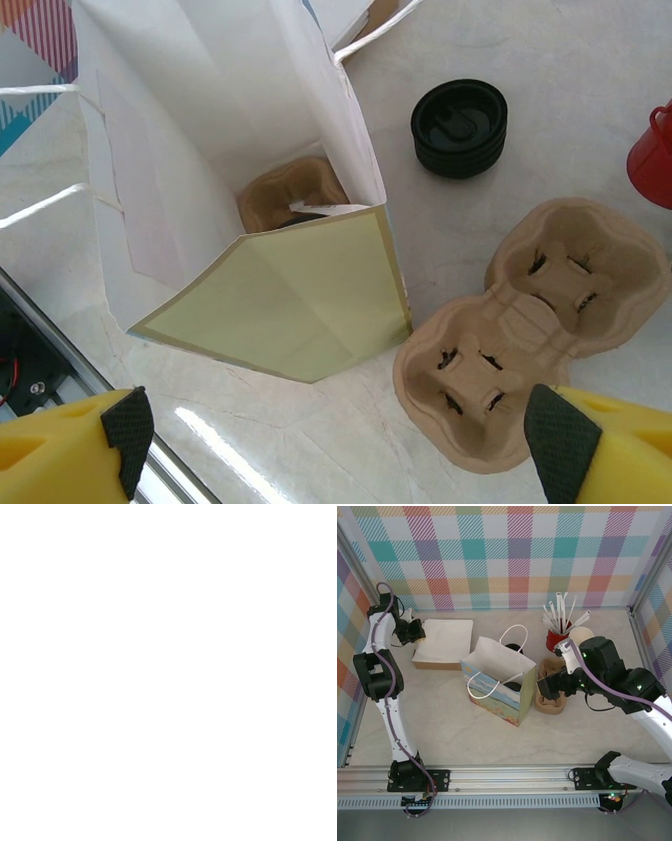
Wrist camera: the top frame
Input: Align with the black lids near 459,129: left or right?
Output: Right
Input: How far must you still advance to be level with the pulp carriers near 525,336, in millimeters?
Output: About 165 millimeters
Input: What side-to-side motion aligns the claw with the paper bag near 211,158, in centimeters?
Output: 11.4 centimeters to the left
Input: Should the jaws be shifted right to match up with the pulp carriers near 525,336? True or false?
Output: True
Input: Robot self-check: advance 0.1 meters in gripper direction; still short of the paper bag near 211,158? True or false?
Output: True
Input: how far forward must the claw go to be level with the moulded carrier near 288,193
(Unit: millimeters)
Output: About 365 millimeters
